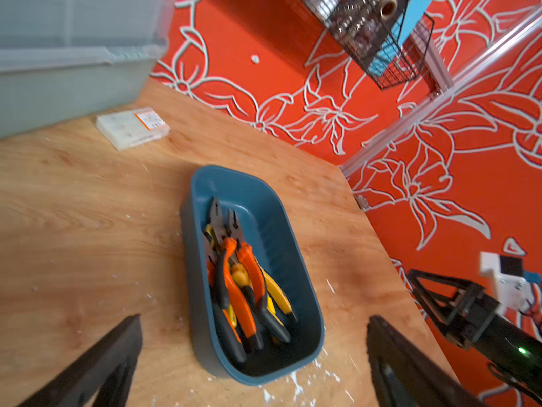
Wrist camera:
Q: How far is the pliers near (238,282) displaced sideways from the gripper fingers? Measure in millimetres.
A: Probably 14 mm left.
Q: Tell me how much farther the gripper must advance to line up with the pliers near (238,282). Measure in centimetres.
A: Still 14.9 cm.
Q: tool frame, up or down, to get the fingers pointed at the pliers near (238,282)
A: Move down.
